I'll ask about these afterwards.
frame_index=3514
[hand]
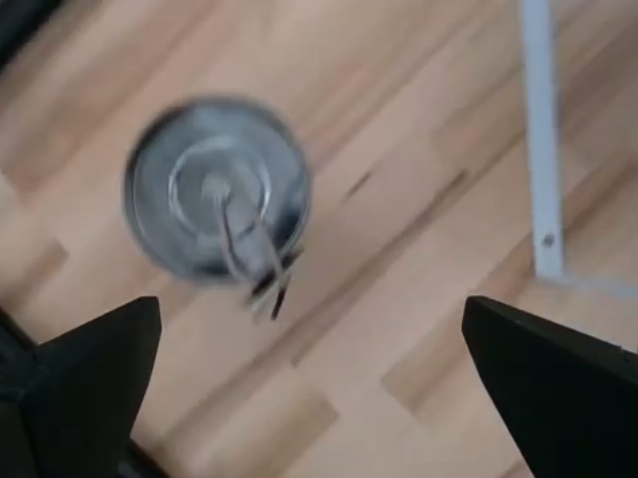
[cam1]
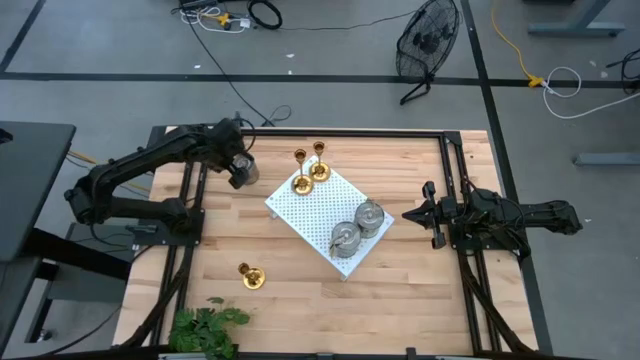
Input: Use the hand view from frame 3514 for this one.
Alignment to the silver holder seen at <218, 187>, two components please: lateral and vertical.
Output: Correction is 3.4cm left and 1.8cm up.
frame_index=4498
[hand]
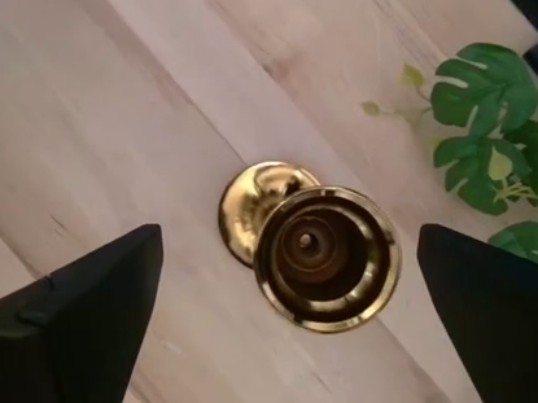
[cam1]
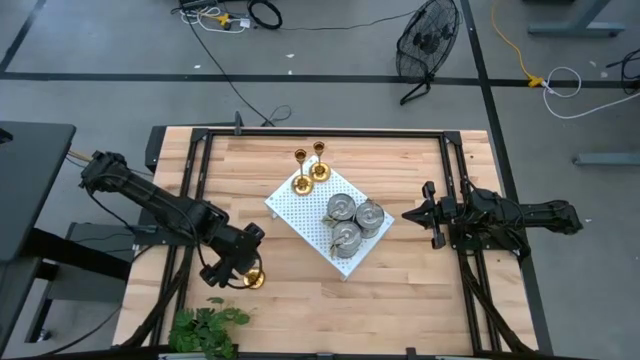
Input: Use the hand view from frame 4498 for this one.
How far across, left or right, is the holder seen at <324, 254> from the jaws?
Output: Probably 0.8cm right.
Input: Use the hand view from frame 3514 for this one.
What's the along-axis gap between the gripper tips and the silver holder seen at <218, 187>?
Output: 7.3cm from the fingertips.
